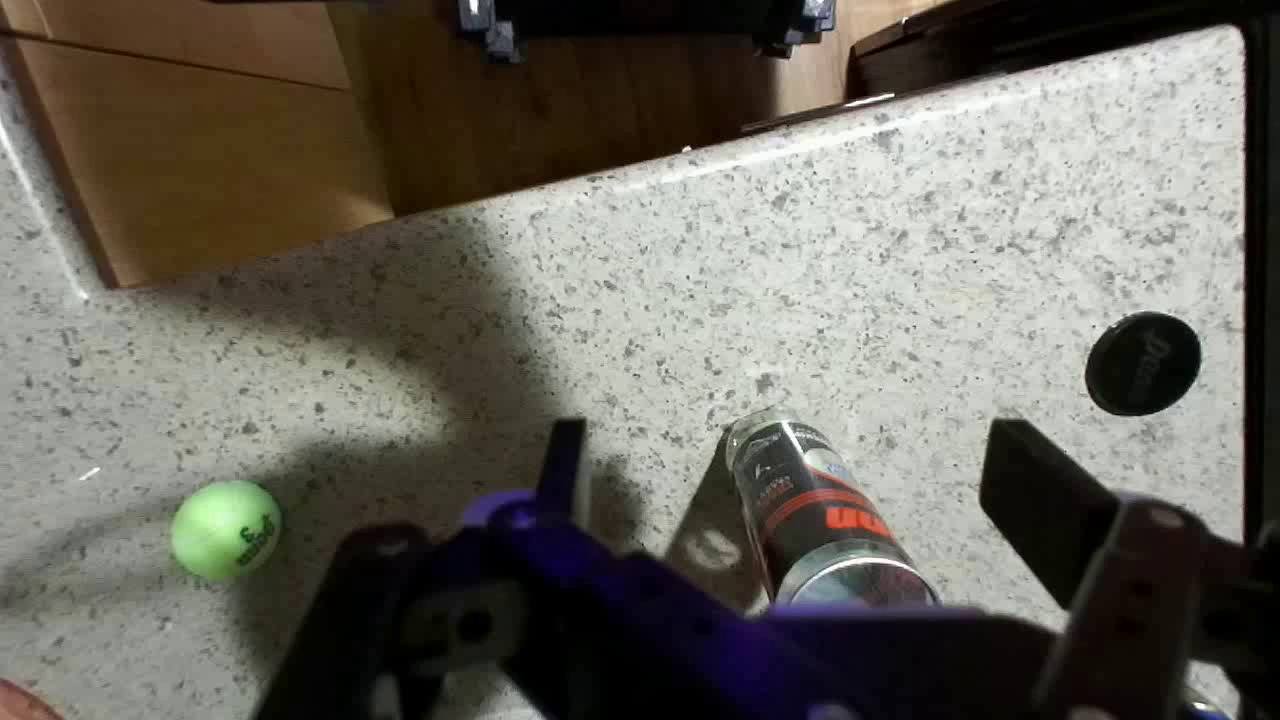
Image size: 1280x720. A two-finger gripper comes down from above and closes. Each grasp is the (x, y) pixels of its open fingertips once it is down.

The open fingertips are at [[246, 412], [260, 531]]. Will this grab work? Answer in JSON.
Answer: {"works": false, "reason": "finger_hits_object"}

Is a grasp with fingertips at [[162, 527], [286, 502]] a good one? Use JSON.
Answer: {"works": true}

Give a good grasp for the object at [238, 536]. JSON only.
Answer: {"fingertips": [[194, 473], [262, 574]]}

